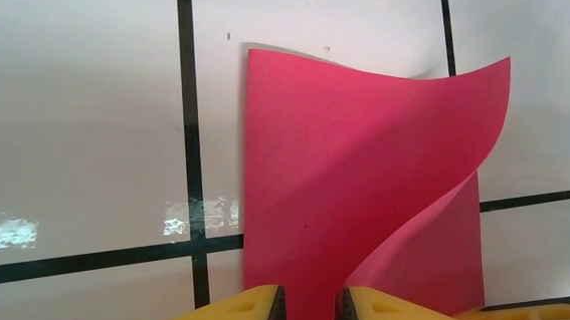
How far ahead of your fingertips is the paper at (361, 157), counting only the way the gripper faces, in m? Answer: 0.047
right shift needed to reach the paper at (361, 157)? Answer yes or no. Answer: yes
